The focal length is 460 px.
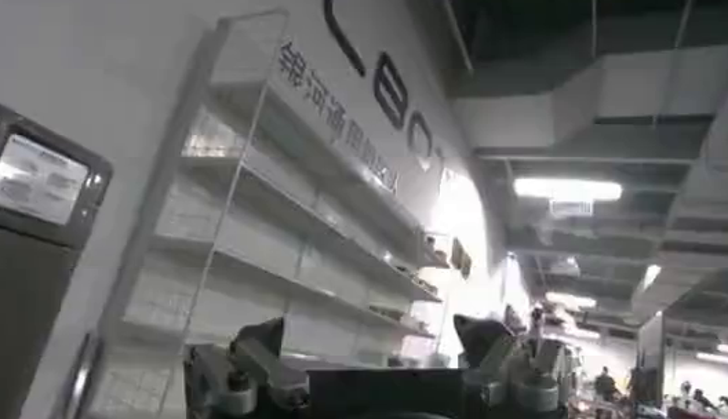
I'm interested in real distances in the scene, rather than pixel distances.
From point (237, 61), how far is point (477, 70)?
2885 mm

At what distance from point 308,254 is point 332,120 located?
0.75 metres

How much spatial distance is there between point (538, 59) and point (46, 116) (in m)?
3.69

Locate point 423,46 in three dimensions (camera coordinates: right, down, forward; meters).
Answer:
(0.467, -1.276, 3.620)

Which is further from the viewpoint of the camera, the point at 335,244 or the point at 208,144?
the point at 335,244

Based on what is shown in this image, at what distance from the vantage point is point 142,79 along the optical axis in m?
1.52

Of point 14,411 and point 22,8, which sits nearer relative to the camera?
point 14,411

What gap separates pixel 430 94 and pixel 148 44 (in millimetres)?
2622

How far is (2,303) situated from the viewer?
524 millimetres

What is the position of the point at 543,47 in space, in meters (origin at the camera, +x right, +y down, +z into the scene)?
(1.524, -1.370, 3.929)

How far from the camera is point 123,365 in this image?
1450mm

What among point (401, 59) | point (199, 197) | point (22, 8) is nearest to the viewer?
point (22, 8)

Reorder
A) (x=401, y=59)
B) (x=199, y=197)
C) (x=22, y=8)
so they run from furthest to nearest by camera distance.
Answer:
(x=401, y=59)
(x=199, y=197)
(x=22, y=8)

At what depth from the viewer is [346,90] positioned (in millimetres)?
2655

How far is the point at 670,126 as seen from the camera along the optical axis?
413.2 cm

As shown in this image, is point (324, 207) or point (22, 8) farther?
point (324, 207)

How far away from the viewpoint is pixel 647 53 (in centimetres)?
342.4

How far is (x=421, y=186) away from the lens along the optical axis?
3.69 metres

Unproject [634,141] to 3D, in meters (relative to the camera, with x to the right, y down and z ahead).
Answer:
(2.492, -0.625, 4.252)

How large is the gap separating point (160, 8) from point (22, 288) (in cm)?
132.9

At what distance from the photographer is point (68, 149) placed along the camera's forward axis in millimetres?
568

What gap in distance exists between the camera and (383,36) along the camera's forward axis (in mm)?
3025

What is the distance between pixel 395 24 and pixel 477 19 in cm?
132.2
